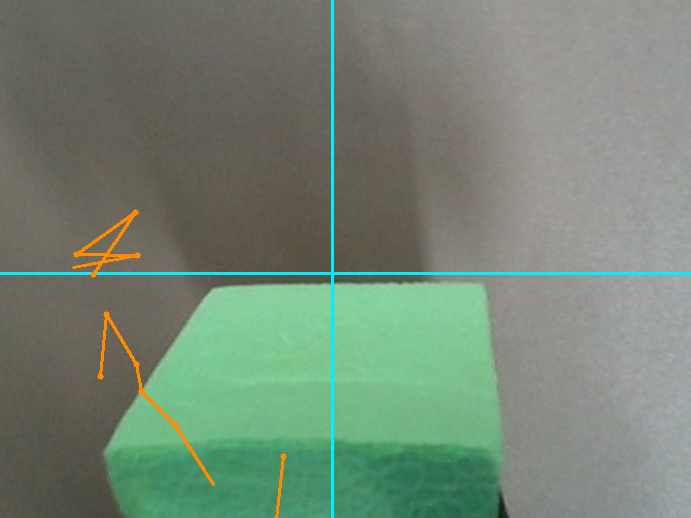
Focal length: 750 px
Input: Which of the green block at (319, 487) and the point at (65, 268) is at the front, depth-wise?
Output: It's the green block at (319, 487).
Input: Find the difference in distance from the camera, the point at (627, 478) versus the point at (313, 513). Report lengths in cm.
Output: It's 11.4 cm deeper.
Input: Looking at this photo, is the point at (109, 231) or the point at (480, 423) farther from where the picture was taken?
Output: The point at (109, 231) is further.
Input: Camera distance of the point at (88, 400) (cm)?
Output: Close to 25.8 cm.
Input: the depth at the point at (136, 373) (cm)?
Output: Approximately 25.1 cm.
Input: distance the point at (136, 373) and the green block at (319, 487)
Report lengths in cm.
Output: Somewhere around 15.4 cm.
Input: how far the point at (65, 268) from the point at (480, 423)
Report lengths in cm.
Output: I get 17.4 cm.
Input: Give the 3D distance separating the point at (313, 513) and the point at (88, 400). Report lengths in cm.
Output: ~16.7 cm
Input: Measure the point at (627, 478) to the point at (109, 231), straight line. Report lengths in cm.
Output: Roughly 17.6 cm.
